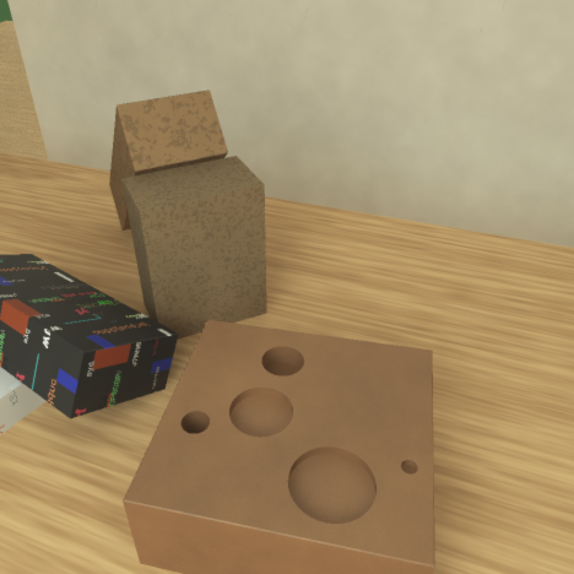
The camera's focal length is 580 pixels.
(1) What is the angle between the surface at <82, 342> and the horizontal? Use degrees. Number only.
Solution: 26
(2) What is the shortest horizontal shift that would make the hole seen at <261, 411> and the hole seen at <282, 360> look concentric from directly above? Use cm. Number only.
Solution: 4
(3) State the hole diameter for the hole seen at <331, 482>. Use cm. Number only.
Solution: 4
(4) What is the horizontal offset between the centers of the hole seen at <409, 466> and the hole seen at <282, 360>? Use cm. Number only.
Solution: 8
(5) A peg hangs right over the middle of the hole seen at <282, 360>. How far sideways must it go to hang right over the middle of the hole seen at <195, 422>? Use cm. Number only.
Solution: 6
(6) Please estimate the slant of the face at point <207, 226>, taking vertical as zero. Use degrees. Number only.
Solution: 0
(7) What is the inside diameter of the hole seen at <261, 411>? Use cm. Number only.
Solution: 3
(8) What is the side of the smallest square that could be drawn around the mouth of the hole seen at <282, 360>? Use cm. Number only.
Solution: 2
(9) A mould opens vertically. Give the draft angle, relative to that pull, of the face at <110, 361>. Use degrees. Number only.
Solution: 0
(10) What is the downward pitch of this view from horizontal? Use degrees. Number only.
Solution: 37
